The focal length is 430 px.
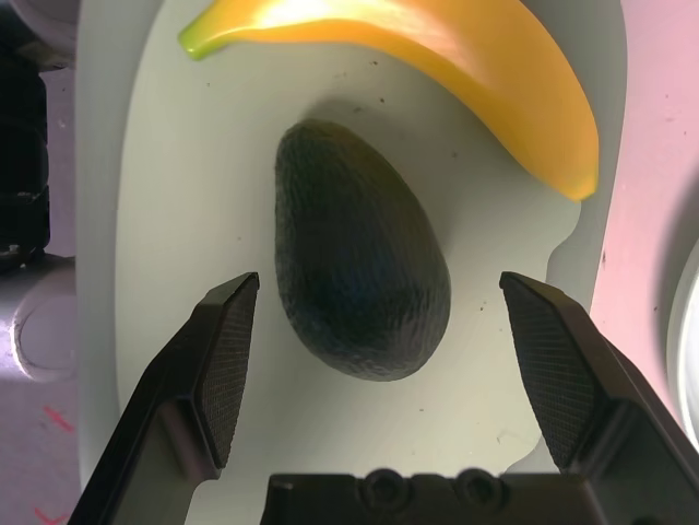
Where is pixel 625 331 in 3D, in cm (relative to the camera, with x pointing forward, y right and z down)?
(18.1, 12.0, 3.0)

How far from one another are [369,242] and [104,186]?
121mm

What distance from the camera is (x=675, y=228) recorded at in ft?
0.569

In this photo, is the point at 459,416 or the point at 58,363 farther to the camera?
the point at 58,363

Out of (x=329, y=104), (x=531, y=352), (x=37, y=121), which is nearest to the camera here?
(x=531, y=352)

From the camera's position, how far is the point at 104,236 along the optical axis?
7.10 inches

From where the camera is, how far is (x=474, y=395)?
185mm

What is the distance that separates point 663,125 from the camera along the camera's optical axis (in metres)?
0.167

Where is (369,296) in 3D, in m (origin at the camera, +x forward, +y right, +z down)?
(0.124, 0.008, 0.010)

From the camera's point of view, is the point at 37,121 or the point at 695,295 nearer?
the point at 695,295

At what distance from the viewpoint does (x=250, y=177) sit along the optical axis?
17.4cm

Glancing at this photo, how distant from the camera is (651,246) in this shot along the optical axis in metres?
0.175

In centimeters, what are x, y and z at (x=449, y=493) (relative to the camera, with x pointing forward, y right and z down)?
(6.0, 1.5, 3.3)

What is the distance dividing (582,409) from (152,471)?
80mm

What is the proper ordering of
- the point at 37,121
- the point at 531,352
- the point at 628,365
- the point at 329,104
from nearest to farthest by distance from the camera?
the point at 628,365 < the point at 531,352 < the point at 329,104 < the point at 37,121

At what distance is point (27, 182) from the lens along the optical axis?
0.312m

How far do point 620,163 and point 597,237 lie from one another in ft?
0.100

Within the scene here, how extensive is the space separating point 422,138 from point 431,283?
6.8cm

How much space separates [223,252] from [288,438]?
0.287 ft

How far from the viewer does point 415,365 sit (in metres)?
0.138

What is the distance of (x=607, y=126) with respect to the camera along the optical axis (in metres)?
0.167

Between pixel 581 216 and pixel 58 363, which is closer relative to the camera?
pixel 581 216

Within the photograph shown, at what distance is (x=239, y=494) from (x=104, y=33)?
20.4 cm
